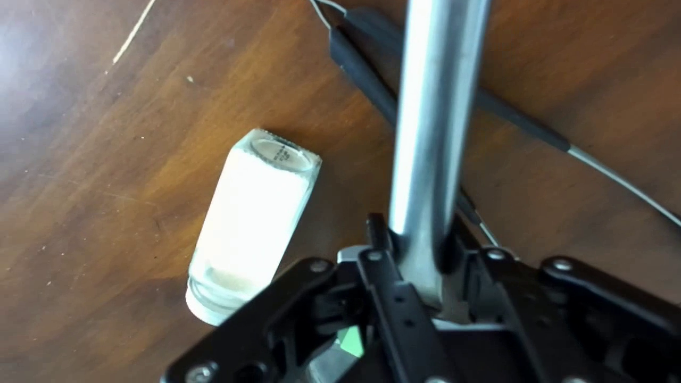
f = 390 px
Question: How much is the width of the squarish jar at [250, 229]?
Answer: 43 millimetres

